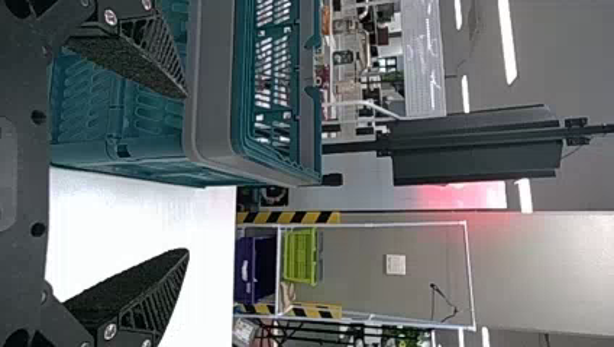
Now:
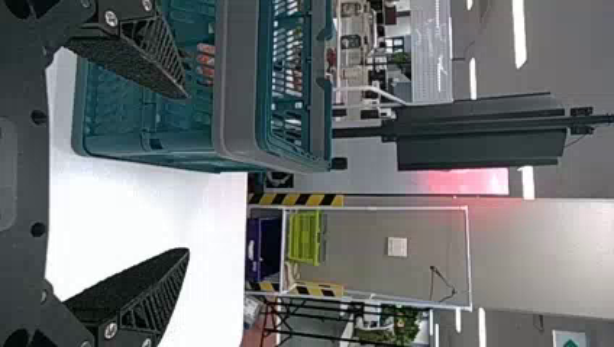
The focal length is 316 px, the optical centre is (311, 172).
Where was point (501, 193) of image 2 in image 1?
[499, 207]
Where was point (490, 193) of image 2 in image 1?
[487, 207]
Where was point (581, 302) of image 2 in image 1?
[588, 320]
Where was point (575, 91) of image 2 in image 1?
[566, 105]
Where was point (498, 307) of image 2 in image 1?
[503, 325]
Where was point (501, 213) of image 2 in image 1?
[500, 227]
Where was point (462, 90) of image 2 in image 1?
[455, 106]
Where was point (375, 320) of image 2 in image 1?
[376, 342]
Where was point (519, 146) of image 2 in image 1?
[515, 158]
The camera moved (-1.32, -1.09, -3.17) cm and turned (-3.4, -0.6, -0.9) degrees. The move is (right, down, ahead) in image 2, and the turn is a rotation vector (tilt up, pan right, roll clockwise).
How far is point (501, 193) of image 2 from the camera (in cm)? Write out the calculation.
In image 1: (499, 207)
Lens distortion: small
Corrected for the turn = (499, 207) rotated by (3.4, 0.6, 0.9) degrees = (502, 191)
Shift in y = 191 - 193 = -2 px, too small to triangulate
Depth by eye ~ 206.3 cm
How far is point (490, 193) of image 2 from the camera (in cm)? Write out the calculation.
In image 1: (487, 207)
Lens distortion: small
Corrected for the turn = (487, 207) rotated by (3.4, 0.6, 0.9) degrees = (490, 191)
Shift in y = 191 - 193 = -2 px, too small to triangulate
Depth by eye ~ 208.1 cm
